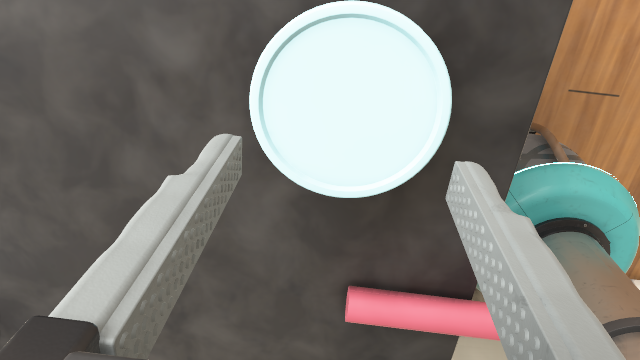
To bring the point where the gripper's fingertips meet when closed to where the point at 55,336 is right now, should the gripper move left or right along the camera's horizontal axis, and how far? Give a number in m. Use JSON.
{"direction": "left", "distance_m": 0.054}

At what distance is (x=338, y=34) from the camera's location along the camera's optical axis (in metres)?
0.21

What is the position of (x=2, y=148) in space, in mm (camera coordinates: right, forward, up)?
(-232, 316, 23)

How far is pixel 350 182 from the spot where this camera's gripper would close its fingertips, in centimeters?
7.6

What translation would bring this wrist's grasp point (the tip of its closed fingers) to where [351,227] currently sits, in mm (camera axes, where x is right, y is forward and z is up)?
(14, 158, -41)

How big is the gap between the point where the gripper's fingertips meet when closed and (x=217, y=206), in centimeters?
5.4

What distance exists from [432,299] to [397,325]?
3.4 centimetres

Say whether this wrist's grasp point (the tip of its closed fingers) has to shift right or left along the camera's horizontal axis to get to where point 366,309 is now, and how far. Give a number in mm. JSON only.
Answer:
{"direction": "right", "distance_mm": 25}

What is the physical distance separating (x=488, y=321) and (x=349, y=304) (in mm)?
106

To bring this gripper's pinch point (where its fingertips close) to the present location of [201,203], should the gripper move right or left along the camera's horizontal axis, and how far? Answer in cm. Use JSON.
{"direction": "left", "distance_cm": 4.3}

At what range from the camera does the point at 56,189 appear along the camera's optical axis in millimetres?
329

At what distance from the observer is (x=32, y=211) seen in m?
0.34

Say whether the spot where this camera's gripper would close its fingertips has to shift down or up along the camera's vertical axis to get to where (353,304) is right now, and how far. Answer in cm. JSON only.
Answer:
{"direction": "down", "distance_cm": 10.0}

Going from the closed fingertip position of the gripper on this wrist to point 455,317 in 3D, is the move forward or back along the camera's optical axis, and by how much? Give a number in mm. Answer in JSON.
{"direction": "forward", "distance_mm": 161}

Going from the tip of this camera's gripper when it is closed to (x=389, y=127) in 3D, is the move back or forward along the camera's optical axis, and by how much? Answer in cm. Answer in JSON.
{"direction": "forward", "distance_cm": 6.0}

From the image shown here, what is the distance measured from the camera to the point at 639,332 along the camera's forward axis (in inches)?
24.02

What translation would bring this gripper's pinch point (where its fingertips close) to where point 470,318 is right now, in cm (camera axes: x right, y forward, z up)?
(10.4, 16.1, -11.0)

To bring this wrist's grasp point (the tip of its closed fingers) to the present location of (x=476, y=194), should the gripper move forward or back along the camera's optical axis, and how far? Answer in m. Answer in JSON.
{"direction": "back", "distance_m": 0.028}

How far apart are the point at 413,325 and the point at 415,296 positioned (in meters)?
0.02

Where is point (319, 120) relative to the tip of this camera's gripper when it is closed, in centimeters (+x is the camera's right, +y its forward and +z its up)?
(-1.0, 6.1, 2.7)
